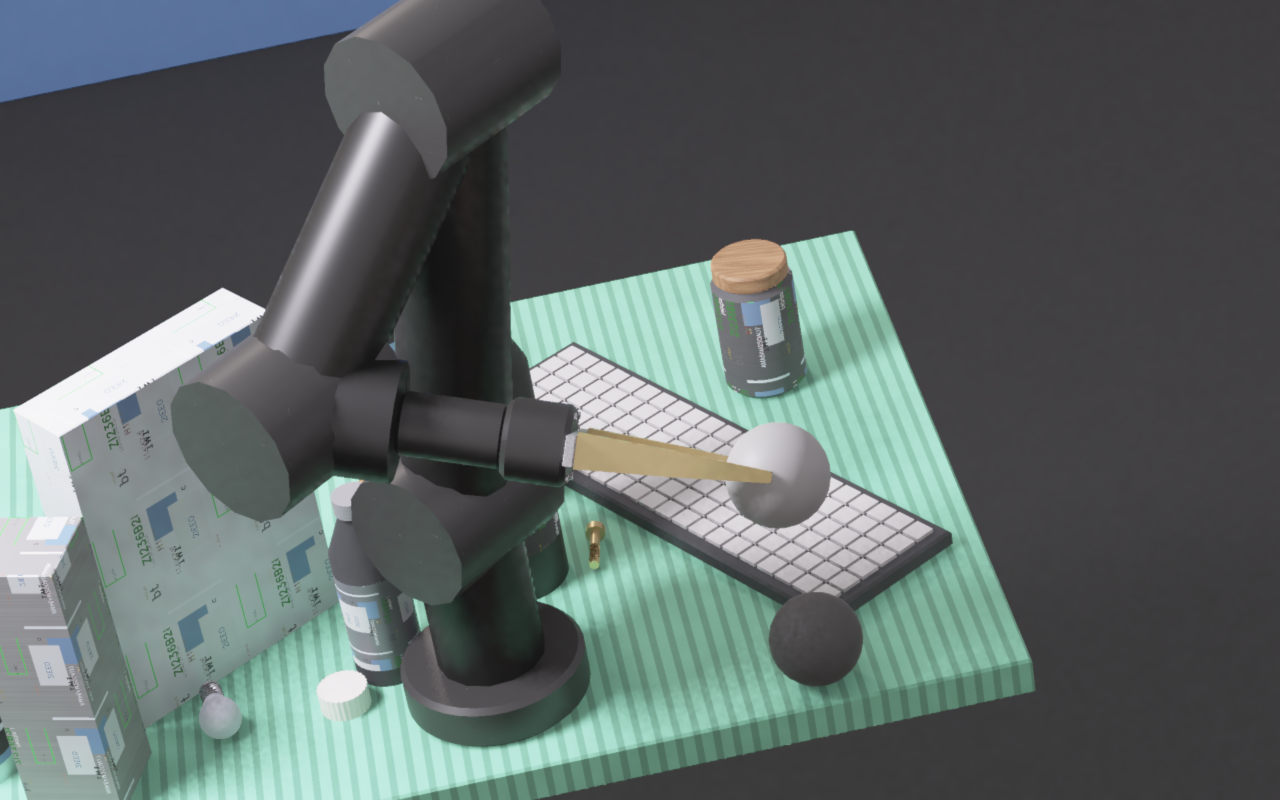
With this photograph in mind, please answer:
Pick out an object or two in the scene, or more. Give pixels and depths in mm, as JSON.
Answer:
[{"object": "ball", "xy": [815, 639], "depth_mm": 2445}, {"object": "jar", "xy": [757, 319], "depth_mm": 2750}]

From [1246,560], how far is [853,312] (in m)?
0.932

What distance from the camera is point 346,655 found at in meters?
2.600

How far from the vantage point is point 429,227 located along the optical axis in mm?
2195

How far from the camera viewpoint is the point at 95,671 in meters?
2.438

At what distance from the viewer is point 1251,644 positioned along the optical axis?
354.6 centimetres

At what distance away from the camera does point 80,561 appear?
2.415 m

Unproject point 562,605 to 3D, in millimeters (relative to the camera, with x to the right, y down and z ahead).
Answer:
(-58, 153, 2612)

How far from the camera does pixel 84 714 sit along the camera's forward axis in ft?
7.988

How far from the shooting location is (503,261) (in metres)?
2.286

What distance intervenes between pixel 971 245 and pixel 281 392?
2184 millimetres

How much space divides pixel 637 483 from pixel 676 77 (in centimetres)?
207.5

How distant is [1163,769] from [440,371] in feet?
4.331

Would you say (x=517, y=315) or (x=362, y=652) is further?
(x=517, y=315)

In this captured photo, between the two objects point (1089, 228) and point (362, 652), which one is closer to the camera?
point (362, 652)

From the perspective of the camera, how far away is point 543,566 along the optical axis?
2.612 metres

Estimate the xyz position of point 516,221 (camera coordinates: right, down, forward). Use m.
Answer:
(-0.157, -0.227, 4.460)

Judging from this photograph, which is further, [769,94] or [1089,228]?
[769,94]
